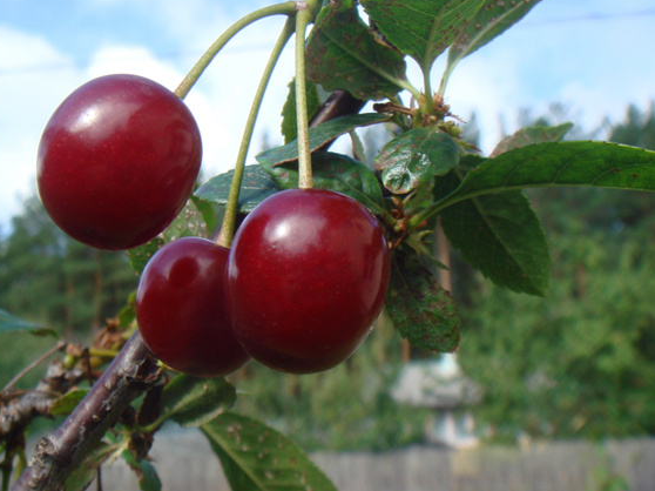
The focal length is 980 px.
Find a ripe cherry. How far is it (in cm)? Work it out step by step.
Location: (305, 278)
Edge pixels: (282, 370), (331, 192)
Size in pixels = √((331 − 282)² + (370 − 192)²) = 185 px
Actual size ≈ 2.0 cm
Depth = focal length × actual size / size in pixels = 980 × 2.0 / 185 = 10.6 cm
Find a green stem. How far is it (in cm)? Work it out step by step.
Location: (247, 136)
Edge pixels: (221, 244), (289, 17)
Size in pixels = √((289 − 221)² + (244 − 17)²) = 237 px
Actual size ≈ 3.0 cm
Depth = focal length × actual size / size in pixels = 980 × 3.0 / 237 = 12.4 cm
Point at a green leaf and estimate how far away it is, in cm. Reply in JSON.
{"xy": [431, 12], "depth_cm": 12.4}
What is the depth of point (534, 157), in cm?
12.2
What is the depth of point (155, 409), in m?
0.143
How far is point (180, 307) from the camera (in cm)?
11.7
